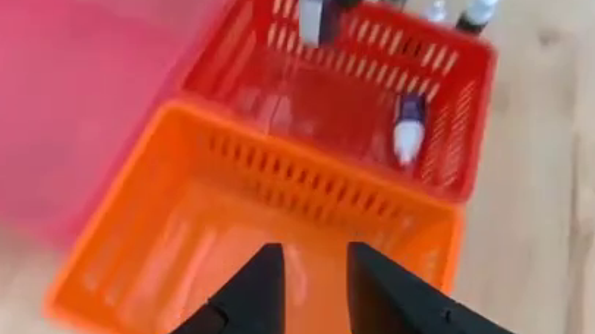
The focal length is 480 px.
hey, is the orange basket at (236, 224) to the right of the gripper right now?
No.

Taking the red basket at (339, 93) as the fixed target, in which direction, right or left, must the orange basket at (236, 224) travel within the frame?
Right.

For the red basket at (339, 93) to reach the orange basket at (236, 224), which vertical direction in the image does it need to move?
Down.

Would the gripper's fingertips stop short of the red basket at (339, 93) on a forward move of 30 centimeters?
No.

